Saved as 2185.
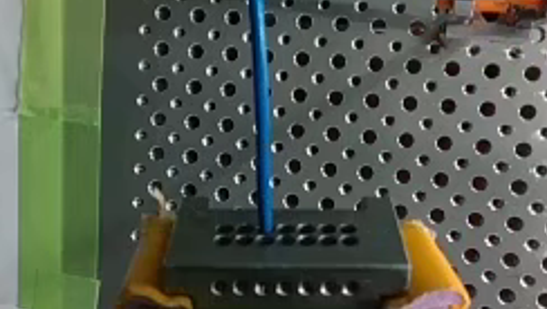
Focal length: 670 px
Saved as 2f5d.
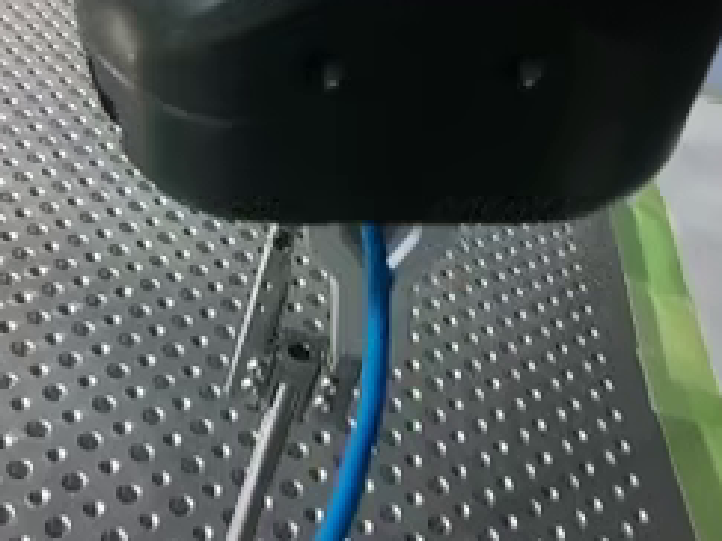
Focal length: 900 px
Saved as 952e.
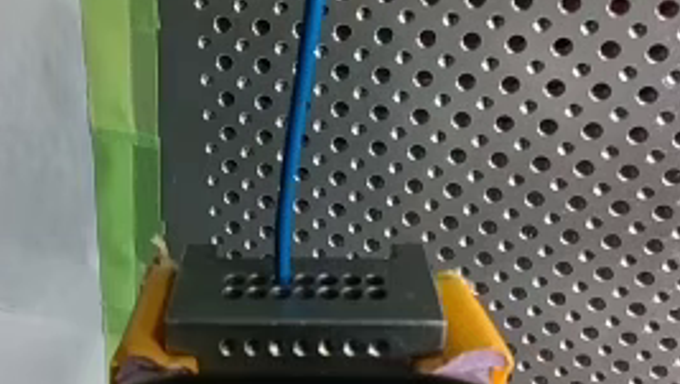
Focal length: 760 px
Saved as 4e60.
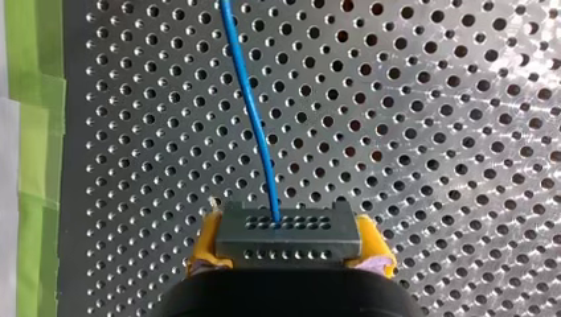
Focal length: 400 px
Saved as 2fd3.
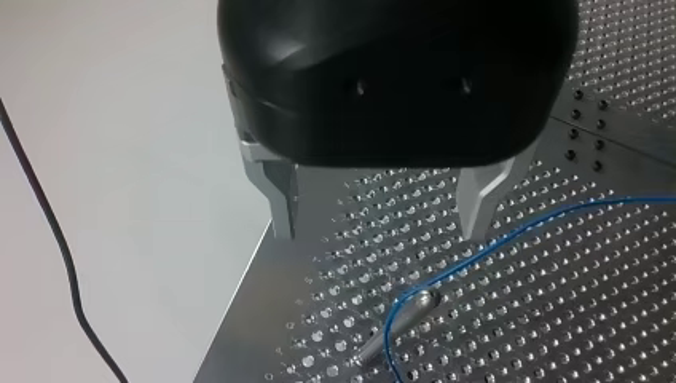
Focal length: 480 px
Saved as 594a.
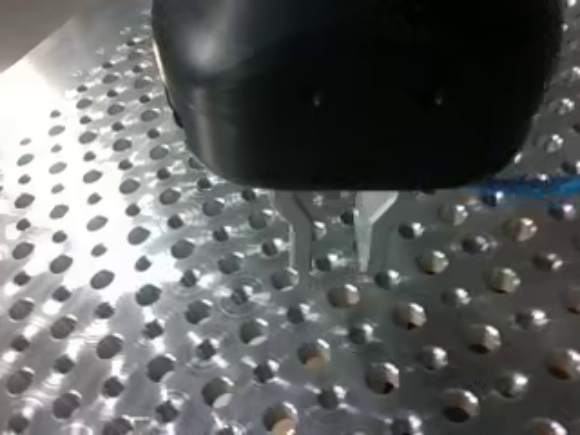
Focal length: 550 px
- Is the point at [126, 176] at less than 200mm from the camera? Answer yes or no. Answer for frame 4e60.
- no
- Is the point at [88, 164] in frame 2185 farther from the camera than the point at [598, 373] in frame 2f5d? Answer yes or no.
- no
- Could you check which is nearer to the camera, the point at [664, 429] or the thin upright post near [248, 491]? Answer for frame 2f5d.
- the thin upright post near [248, 491]
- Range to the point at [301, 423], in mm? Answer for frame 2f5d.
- approximately 379mm
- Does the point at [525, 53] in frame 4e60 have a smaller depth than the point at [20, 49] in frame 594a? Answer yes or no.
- yes
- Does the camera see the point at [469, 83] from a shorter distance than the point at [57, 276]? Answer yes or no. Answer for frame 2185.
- yes
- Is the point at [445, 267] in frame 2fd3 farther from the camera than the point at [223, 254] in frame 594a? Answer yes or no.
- yes
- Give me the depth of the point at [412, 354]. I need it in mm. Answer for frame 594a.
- approximately 148mm
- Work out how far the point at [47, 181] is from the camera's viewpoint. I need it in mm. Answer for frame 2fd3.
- approximately 401mm
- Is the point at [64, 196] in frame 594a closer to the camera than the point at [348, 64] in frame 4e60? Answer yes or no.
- yes
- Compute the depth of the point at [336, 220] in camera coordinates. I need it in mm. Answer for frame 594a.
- approximately 185mm
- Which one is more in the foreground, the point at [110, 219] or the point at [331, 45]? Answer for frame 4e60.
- the point at [331, 45]
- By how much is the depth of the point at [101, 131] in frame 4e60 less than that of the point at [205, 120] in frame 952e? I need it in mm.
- 77mm
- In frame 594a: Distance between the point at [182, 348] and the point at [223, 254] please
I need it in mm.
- approximately 36mm
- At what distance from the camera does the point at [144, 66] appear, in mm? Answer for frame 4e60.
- approximately 308mm
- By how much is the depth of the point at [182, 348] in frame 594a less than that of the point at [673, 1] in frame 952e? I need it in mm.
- 174mm
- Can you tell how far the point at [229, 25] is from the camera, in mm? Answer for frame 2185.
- approximately 372mm
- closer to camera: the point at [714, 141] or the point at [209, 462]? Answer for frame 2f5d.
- the point at [209, 462]
